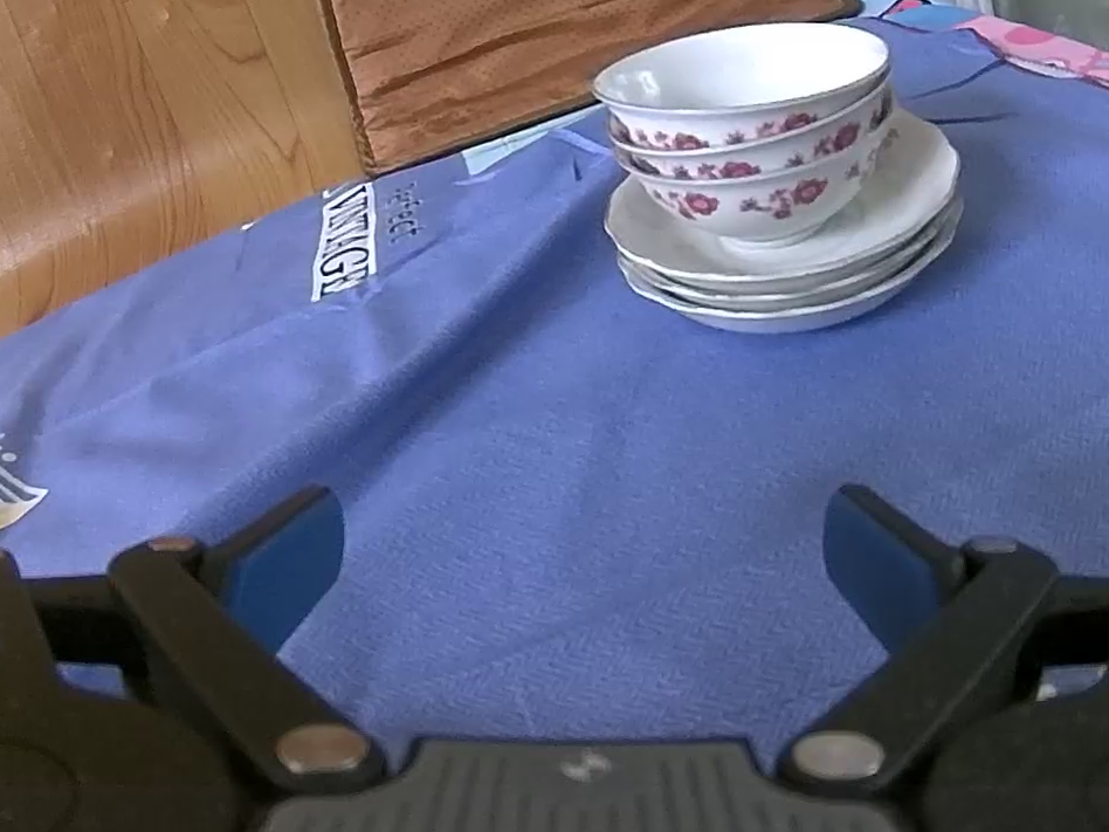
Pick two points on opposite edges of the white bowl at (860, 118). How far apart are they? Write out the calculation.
True size ≈ 7.7 cm
Edge pixels: (630, 169), (889, 116)
Size in pixels = √((889 - 630)² + (169 - 116)²) = 264 px
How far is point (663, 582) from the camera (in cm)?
19.5
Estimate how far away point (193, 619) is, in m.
0.072
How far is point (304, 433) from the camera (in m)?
0.273
